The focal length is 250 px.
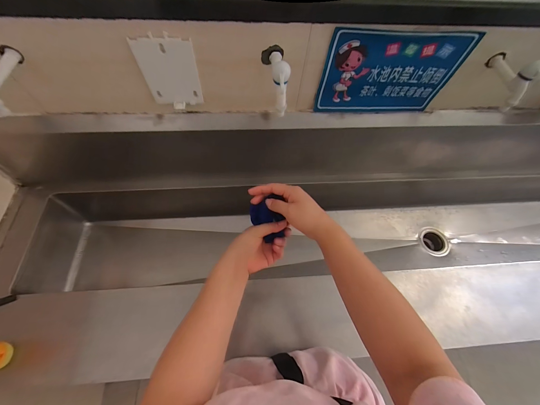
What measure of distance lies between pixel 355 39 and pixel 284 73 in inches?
7.37

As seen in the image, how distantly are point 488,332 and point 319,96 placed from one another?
72.5 cm

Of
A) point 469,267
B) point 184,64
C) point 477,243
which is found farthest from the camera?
point 477,243

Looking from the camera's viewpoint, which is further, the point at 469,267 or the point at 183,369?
the point at 469,267

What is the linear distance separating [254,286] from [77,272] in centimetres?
61.3

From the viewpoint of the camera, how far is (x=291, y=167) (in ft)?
2.564

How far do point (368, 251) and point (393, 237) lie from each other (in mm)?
123

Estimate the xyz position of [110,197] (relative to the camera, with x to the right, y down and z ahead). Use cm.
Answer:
(-63.4, -1.9, 97.8)

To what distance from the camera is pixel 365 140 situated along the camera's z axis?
784 mm

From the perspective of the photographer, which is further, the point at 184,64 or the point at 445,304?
the point at 445,304

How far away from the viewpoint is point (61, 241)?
78.6cm

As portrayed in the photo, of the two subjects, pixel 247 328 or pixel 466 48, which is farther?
pixel 247 328

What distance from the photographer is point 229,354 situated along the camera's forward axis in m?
0.775

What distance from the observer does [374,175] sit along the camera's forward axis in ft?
2.947

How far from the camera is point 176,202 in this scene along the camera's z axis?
1.140 metres

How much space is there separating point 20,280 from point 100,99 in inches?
20.85

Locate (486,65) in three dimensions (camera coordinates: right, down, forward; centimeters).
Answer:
(50.5, -32.1, 57.4)

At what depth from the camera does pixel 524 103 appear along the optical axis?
705 millimetres

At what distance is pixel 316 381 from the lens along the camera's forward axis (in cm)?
38.9

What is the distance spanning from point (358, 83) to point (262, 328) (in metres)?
0.764

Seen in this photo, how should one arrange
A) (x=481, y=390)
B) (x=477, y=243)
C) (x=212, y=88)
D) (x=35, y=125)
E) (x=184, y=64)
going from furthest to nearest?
(x=481, y=390) → (x=477, y=243) → (x=35, y=125) → (x=212, y=88) → (x=184, y=64)

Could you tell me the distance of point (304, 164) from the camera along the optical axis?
0.769m

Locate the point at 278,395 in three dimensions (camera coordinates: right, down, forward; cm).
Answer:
(0.9, 21.7, 27.7)
